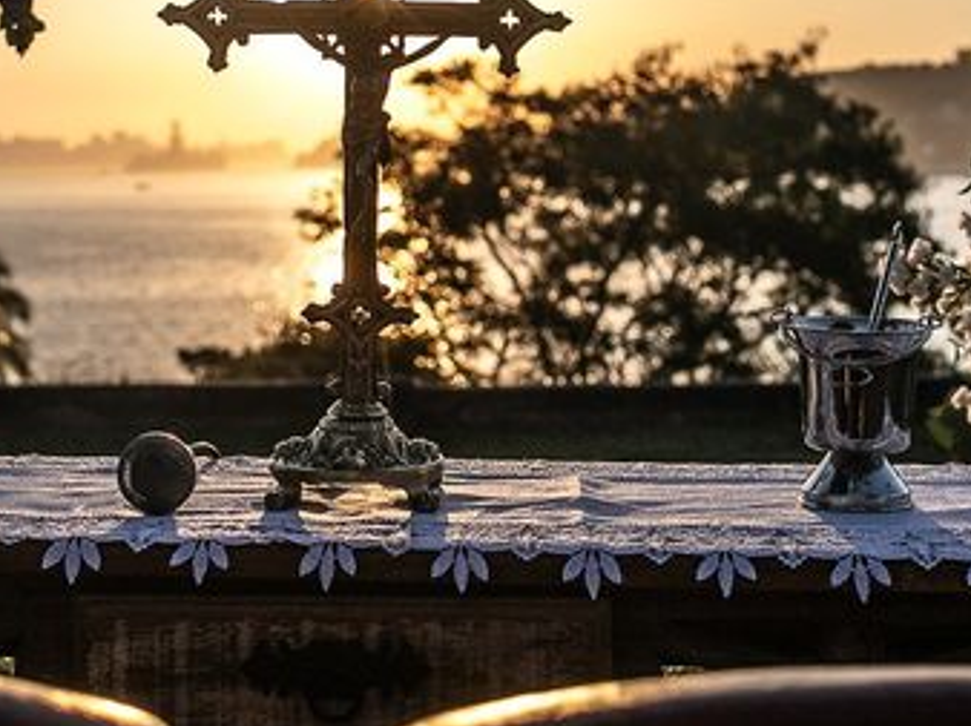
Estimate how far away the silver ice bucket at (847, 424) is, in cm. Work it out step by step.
Opposite edges: (855, 316), (855, 513)
Actual size ~ 34.6 cm
Apparent size = 513 - 316 = 197 px
Focal length ~ 2200 px
Distance from the camera = focal length * actual size / apparent size = 2200 * 34.6 / 197 = 386.4 cm
